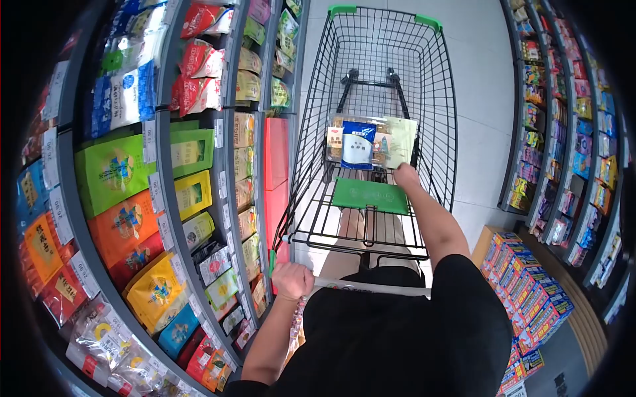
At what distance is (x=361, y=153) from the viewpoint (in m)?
0.783

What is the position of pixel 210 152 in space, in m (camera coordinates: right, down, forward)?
(-0.430, -0.219, 0.629)

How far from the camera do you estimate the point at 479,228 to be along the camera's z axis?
4.401ft

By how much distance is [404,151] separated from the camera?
2.663 ft

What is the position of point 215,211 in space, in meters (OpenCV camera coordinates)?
(-0.457, -0.002, 0.736)

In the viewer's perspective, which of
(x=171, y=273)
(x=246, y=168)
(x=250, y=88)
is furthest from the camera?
(x=246, y=168)

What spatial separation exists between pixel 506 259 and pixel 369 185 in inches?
44.65

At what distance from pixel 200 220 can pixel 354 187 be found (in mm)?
618

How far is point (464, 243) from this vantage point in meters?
0.354

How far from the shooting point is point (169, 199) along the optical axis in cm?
40.0

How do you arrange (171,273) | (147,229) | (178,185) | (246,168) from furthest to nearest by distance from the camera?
(246,168) > (178,185) > (171,273) > (147,229)

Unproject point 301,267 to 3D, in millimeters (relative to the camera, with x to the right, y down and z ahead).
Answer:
(-69, 149, 529)

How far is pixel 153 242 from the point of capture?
390 millimetres

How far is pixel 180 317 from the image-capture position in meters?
0.504

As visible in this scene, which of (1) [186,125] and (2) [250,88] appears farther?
(2) [250,88]

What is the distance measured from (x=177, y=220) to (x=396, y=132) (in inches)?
34.02

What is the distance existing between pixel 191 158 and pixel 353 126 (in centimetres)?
60.4

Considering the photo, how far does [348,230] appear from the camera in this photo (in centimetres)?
115.0

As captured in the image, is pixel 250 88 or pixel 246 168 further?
pixel 246 168

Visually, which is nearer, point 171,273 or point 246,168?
point 171,273

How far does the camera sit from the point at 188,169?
0.551 meters

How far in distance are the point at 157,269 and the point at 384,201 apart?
2.419ft

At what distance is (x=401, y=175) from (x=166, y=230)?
71.9 cm
